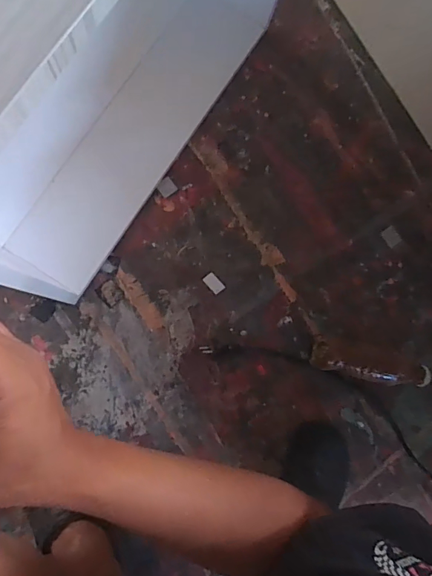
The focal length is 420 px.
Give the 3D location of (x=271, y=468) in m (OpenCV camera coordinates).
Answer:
(0.092, 0.297, 0.698)

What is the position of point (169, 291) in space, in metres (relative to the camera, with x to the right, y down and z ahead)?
(-0.077, 0.007, 0.705)

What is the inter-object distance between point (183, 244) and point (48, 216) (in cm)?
22.2

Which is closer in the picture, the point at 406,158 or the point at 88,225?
the point at 88,225

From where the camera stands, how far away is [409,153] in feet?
2.583

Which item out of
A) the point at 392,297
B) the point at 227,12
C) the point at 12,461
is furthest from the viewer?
the point at 392,297

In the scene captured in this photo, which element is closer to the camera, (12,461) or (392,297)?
(12,461)

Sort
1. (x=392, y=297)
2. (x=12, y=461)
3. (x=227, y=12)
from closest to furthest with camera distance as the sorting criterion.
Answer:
1. (x=12, y=461)
2. (x=227, y=12)
3. (x=392, y=297)

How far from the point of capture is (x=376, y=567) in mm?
313

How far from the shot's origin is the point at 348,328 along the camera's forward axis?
73.2 centimetres

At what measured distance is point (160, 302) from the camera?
2.303 ft

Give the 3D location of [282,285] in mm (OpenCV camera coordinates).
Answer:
(116, -5, 735)

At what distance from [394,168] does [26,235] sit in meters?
0.644

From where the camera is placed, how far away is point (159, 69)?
0.687 meters

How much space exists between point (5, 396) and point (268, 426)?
0.552m

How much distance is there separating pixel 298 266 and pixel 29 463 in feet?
1.914

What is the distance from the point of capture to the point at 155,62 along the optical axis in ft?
2.233

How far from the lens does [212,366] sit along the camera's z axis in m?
0.708

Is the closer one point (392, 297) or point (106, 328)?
point (106, 328)

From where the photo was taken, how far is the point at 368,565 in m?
0.314

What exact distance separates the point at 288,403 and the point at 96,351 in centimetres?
33.1

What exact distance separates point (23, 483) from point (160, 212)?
0.533 meters

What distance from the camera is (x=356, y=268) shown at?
0.752 meters
